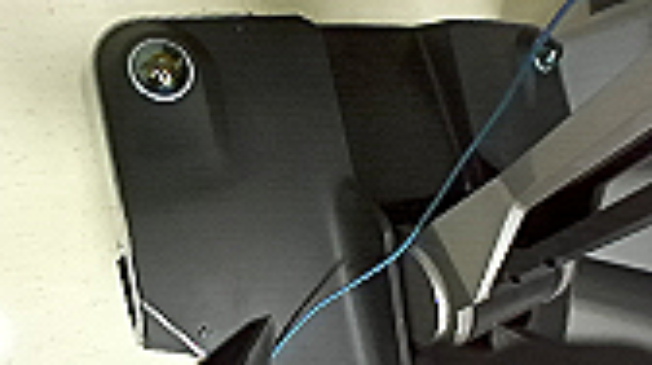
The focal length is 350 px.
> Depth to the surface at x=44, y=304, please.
517mm
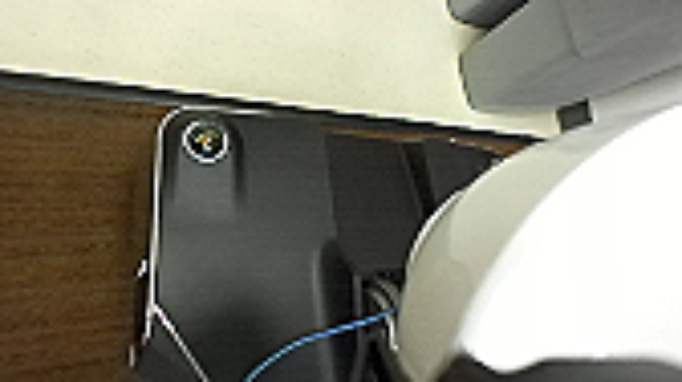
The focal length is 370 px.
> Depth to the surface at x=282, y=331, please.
424mm
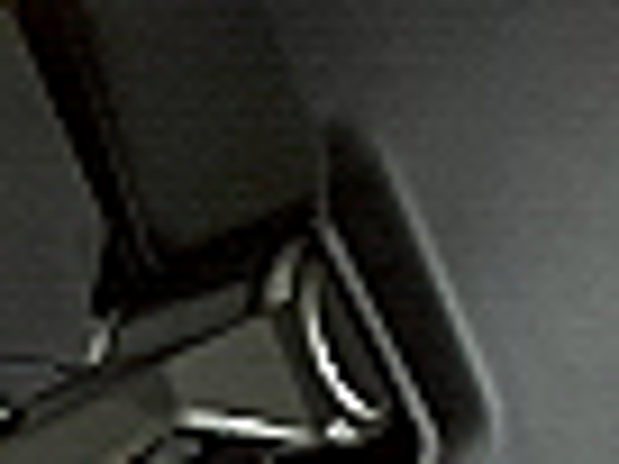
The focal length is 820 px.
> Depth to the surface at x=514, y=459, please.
506mm
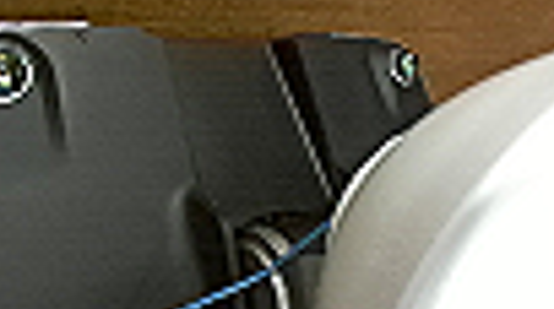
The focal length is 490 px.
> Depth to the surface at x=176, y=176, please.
488mm
